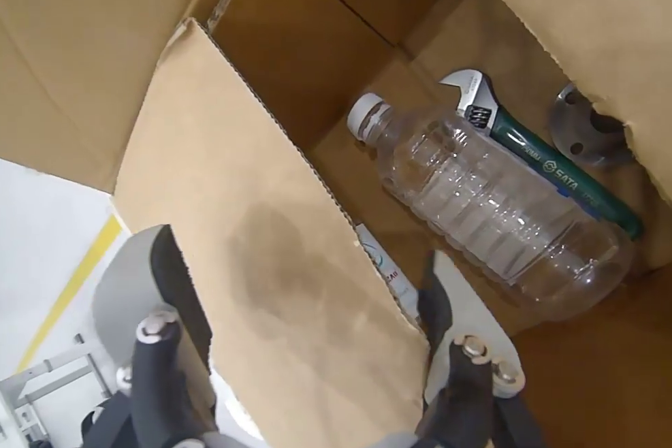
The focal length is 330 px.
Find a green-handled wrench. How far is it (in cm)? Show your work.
Location: (478, 107)
Endpoints: (449, 74), (612, 222)
Size in pixels = √((612 - 449)² + (222 - 74)²) = 220 px
True size ≈ 13.0 cm
Depth = focal length × true size / size in pixels = 330 × 13.0 / 220 = 19.5 cm
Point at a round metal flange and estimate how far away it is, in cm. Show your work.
Location: (587, 137)
Endpoints: (553, 107), (623, 162)
Size in pixels = √((623 - 553)² + (162 - 107)²) = 89 px
True size ≈ 4.9 cm
Depth = focal length × true size / size in pixels = 330 × 4.9 / 89 = 18.2 cm
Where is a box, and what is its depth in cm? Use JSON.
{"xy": [282, 186], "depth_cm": 12.5}
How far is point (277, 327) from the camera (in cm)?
14.6
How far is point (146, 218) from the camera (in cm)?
18.9
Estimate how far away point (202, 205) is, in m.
0.155
